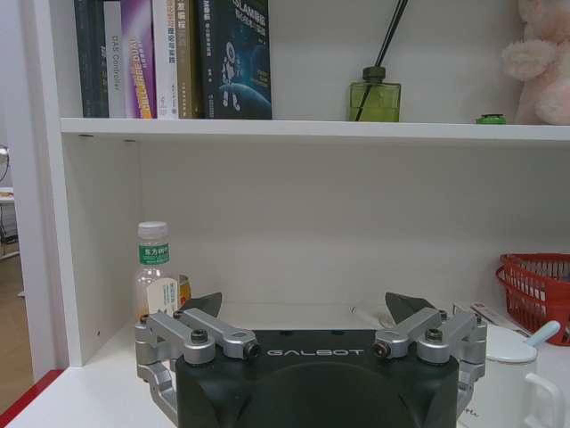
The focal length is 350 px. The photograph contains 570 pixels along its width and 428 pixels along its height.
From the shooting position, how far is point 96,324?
51.7 centimetres

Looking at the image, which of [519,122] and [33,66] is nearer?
[519,122]

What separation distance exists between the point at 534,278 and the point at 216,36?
1.937ft

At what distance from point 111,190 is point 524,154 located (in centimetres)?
74.3

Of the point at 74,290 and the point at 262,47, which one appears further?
the point at 262,47

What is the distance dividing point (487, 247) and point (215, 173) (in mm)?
555

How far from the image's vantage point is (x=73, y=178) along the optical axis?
1.491 ft

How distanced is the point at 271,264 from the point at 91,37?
467mm

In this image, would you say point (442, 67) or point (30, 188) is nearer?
point (442, 67)

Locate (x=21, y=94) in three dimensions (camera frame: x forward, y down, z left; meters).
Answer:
(0.643, -0.234, 0.492)

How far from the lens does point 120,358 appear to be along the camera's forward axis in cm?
50.4

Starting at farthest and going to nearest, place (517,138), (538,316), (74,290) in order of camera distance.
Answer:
(538,316)
(74,290)
(517,138)

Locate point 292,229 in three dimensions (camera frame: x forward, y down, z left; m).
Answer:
(0.682, 0.018, -0.012)

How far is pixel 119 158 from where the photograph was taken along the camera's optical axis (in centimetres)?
58.0

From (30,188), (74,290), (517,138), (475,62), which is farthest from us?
(30,188)

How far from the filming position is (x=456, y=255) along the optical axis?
692 mm

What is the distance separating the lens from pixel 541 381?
0.298m

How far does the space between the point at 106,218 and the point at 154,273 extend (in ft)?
0.456

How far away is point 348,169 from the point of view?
66.1cm

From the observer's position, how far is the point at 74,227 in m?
0.458

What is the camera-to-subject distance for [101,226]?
52.6cm

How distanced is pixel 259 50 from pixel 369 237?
1.294 ft

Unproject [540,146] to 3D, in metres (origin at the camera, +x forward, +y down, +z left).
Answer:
(0.584, -0.125, -0.430)
